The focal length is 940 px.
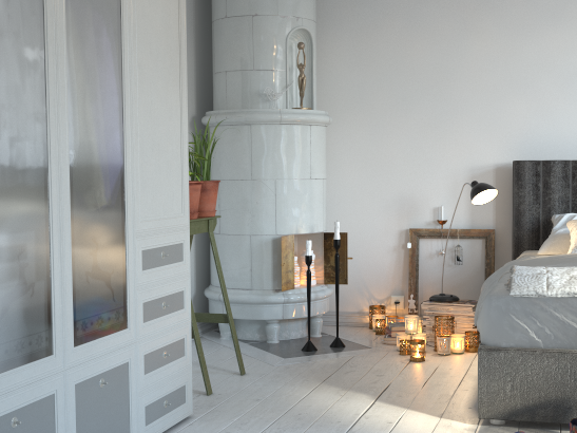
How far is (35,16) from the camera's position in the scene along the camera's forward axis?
362 centimetres

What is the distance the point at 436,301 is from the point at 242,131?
1.49m

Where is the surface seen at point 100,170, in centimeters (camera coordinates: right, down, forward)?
(-71, -17, 358)

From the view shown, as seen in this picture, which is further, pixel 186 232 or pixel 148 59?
pixel 186 232

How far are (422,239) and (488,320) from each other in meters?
2.28

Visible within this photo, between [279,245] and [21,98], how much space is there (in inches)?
87.8

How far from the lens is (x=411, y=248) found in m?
5.81

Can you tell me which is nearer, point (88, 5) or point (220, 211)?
point (88, 5)

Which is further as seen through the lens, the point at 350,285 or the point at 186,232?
the point at 350,285

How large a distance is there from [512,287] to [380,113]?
2515 millimetres

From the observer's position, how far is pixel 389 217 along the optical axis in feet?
19.3

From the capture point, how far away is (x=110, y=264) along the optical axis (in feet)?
11.7

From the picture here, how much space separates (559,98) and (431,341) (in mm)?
1638

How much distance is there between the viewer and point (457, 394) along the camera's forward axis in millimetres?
4120

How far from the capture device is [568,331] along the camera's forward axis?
3456 millimetres

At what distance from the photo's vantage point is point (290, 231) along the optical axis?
17.6 ft

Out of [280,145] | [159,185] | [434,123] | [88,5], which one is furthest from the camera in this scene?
[434,123]

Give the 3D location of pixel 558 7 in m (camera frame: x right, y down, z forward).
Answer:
(1.60, -1.24, 5.51)

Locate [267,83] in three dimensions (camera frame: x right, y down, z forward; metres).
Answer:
(-0.12, -0.75, 5.35)

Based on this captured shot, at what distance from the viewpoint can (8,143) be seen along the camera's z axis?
3.27 m

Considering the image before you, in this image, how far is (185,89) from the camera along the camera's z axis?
375 cm

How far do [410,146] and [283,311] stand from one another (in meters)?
1.34

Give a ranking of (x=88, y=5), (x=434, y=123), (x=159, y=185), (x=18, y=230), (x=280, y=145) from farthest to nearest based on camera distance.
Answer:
(x=434, y=123) → (x=280, y=145) → (x=88, y=5) → (x=159, y=185) → (x=18, y=230)
